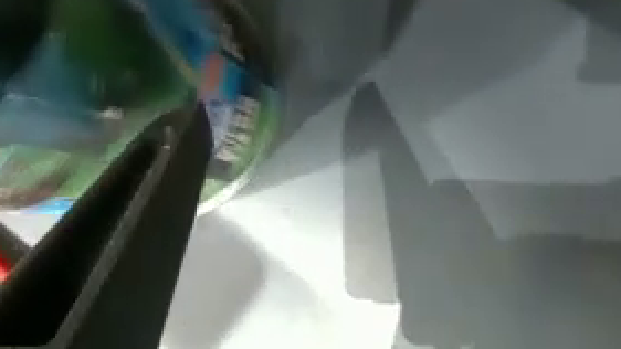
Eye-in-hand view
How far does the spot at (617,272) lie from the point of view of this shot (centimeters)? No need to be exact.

18

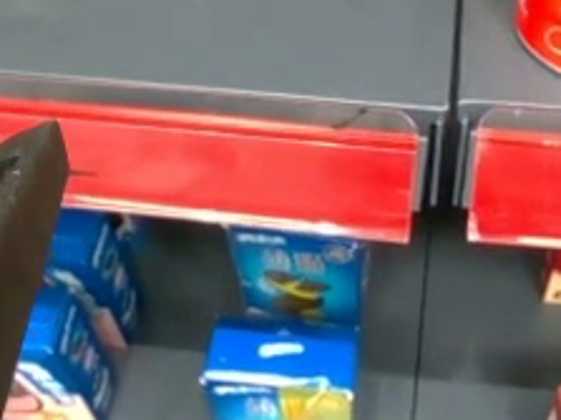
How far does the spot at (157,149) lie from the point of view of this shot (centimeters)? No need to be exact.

29

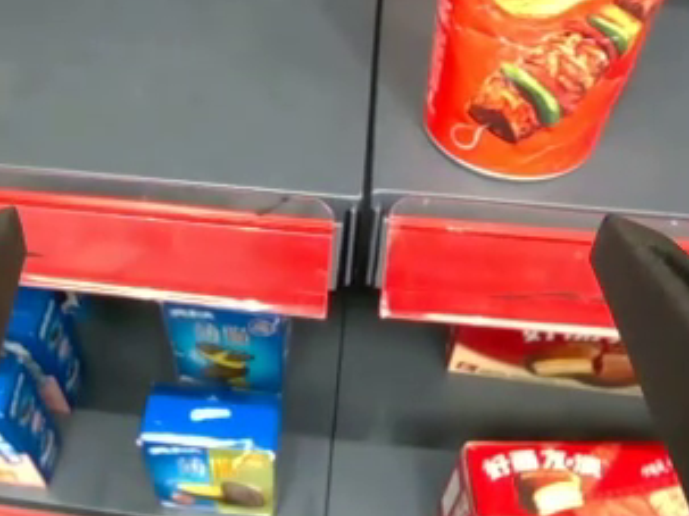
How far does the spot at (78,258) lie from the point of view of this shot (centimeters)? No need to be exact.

28

